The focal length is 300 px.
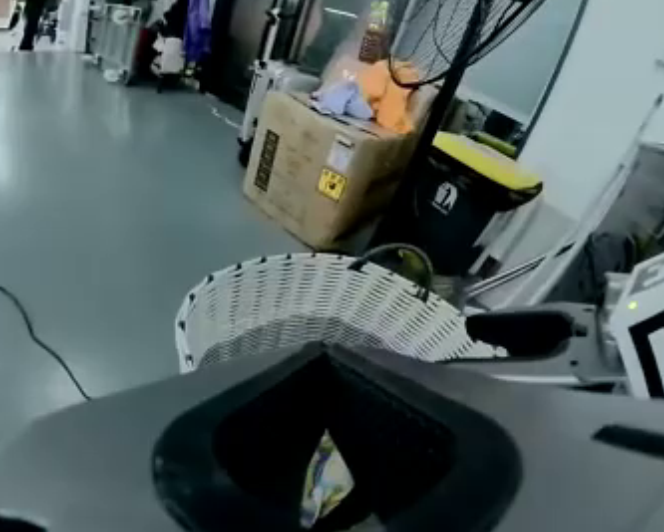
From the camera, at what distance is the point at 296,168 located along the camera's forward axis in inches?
40.58

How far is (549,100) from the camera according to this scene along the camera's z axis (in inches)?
36.67

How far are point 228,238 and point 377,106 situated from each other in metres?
0.783

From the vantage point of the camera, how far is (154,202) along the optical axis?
1.033 metres

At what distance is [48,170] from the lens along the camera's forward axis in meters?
0.911

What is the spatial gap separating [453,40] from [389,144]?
913mm

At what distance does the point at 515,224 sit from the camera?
3.935 feet

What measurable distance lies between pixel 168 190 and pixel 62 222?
0.437 m

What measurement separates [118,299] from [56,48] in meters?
4.317

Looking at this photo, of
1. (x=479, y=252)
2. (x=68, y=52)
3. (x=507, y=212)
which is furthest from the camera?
(x=68, y=52)

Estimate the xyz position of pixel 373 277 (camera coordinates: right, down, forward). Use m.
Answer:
(0.065, 0.020, 0.475)

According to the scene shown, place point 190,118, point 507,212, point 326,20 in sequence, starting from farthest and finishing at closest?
point 190,118
point 326,20
point 507,212

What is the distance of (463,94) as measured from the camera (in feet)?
4.504

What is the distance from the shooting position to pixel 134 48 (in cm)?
176.5

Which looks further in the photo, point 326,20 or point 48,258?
point 326,20

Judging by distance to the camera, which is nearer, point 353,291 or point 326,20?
point 353,291

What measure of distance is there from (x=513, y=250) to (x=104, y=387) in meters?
1.428

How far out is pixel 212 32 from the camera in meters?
1.985

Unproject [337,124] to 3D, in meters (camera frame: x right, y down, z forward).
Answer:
(0.023, -0.467, 0.924)

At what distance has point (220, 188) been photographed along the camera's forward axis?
4.111 ft

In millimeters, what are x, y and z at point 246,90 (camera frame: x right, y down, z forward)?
(-711, -1420, 2129)

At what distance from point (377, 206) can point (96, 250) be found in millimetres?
1078

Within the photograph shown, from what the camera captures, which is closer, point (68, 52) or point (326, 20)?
point (326, 20)
